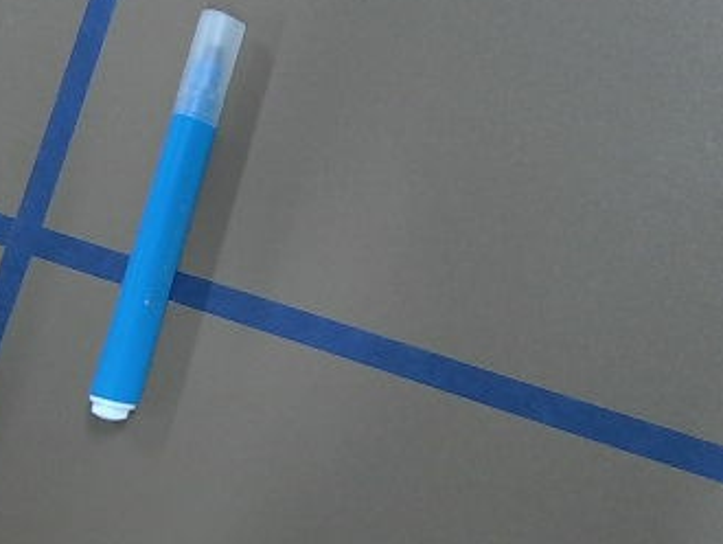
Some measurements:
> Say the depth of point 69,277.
333 mm, roughly.
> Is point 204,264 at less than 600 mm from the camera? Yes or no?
yes
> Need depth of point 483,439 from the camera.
The camera is 303 mm from point 483,439.
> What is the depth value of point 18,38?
I'd estimate 348 mm.
